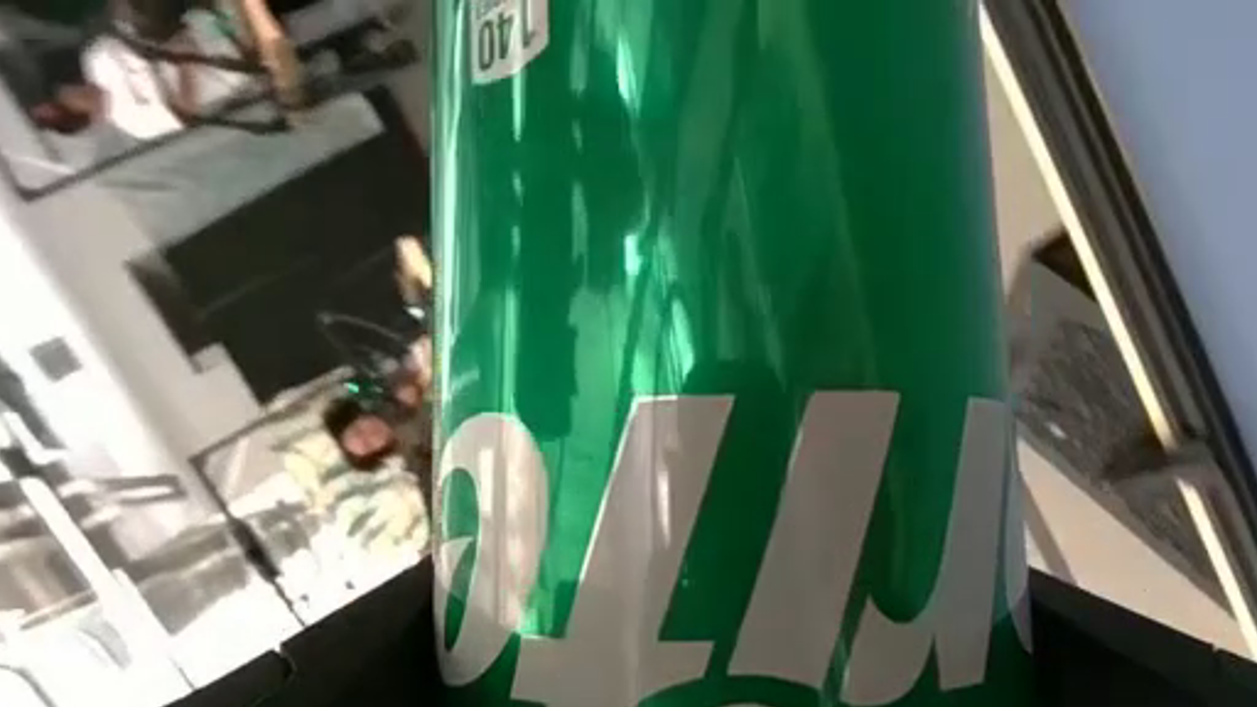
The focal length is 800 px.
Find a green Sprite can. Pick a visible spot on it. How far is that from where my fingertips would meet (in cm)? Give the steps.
Where the fingertips would meet: at (720, 587), depth ≈ 11.0 cm
Green Sprite can: at (732, 629), depth ≈ 6.7 cm
Ahead = object depth - fingertip depth = 6.7 - 11.0 = -4.3 cm
Right of the fingertips ≈ -0.3 cm
Down from the fingertips ≈ -0.4 cm
Straight-line distance = √(ahead² + right² + down²) = √((-4.3)² + (-0.3)² + (-0.4)²) = 4.3 cm
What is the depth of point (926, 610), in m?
0.070
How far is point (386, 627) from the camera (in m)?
0.081
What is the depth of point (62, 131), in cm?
309.8
